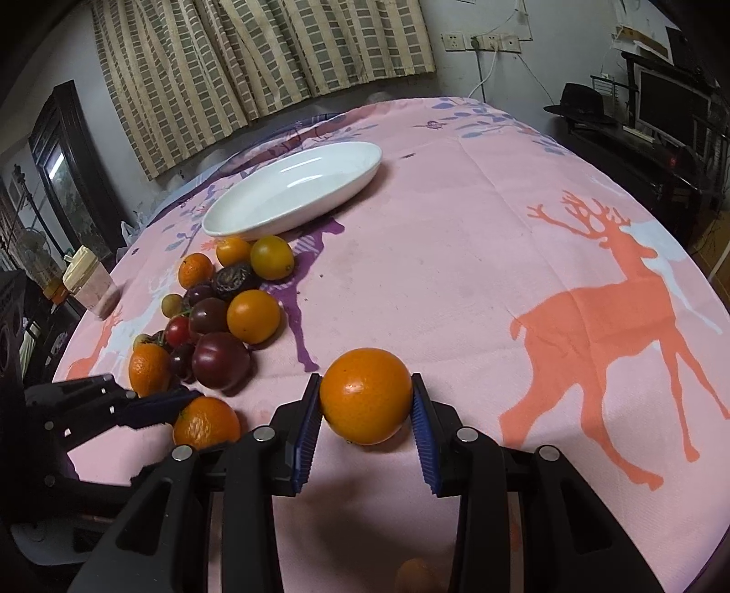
**Where along the depth axis is the surface at <504, 248>, counting from the camera? Tell me briefly.**
That's 182 mm.

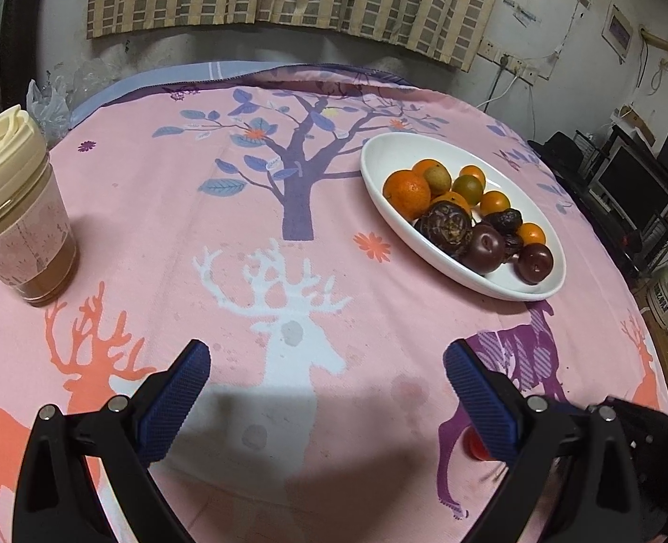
**Where along the depth axis is the surface at <112, 122>, counting from the camera? Tell me briefly.**
That's 268 mm.

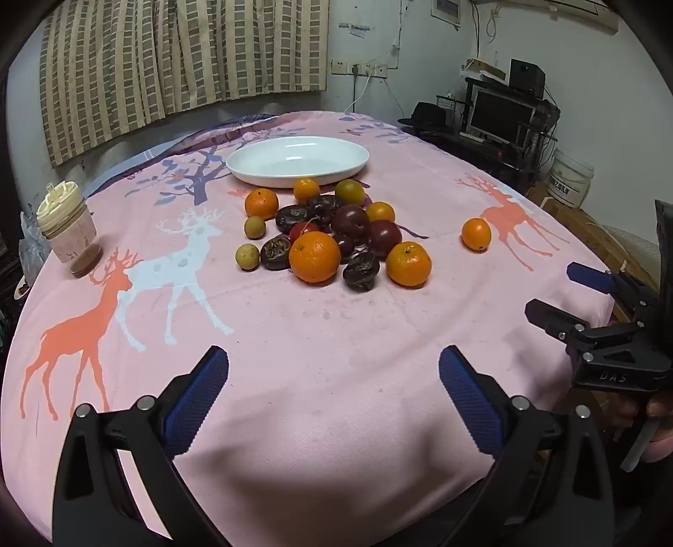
**Where along the depth axis is the surface at <204, 121>, counting from the camera? Tell me briefly.**
That's 957 mm.

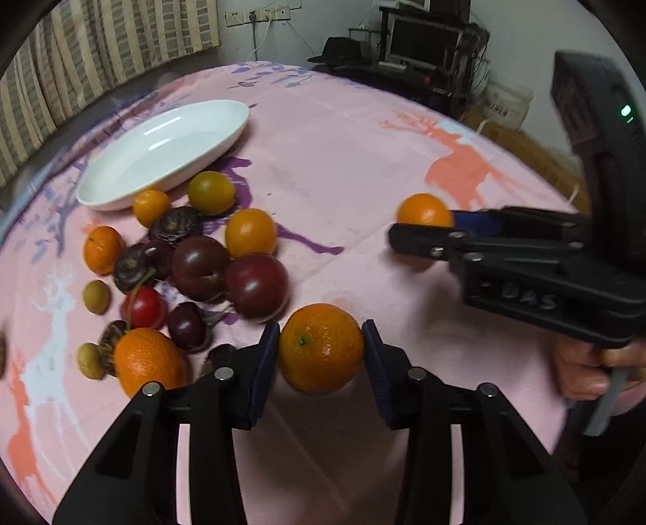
**Where along the depth axis is the surface at <460, 181>, counting from the camera? Tell me briefly.**
That's 216 mm.

